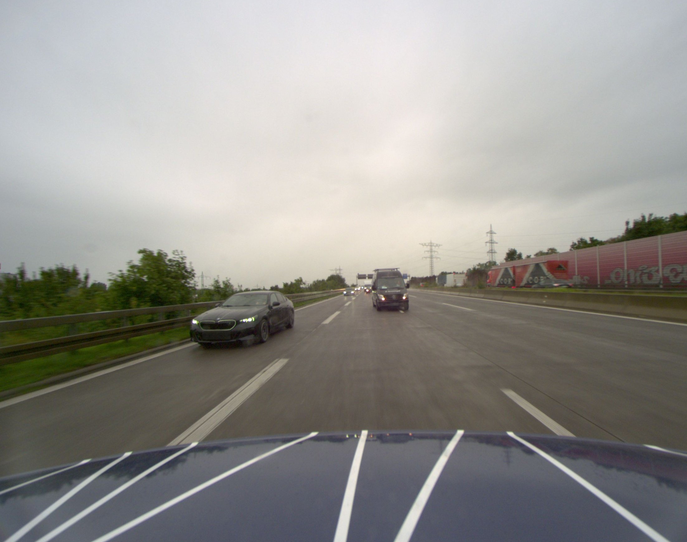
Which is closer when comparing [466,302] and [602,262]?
[466,302]

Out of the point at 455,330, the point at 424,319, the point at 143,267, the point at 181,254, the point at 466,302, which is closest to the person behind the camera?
the point at 455,330

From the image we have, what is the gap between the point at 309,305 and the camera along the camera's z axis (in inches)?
1048

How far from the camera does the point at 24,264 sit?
58.1 ft

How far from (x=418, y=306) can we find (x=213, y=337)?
50.0 feet

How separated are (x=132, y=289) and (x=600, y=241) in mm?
54779

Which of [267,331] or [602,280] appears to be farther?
[602,280]

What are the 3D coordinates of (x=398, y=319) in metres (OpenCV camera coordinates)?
(2.65, 2.32, 12.99)

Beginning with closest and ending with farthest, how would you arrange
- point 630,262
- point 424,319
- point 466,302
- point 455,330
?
1. point 455,330
2. point 424,319
3. point 466,302
4. point 630,262

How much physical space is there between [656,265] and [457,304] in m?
26.6

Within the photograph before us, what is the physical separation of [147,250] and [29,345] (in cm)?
767

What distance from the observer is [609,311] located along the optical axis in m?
11.5

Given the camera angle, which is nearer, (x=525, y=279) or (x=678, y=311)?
(x=678, y=311)

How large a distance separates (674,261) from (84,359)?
145 ft

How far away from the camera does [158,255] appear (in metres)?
16.8

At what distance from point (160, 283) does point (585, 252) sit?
49633 mm

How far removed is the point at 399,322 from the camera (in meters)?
12.2

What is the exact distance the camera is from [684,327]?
26.6 feet

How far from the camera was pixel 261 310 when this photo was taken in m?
8.89

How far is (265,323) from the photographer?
859 cm

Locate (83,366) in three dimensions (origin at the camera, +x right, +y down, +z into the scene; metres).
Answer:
(-5.45, 2.05, 6.34)

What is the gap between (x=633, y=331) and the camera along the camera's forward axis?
7.86m

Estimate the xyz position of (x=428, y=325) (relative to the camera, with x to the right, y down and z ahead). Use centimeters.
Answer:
(349, 220, 1100)
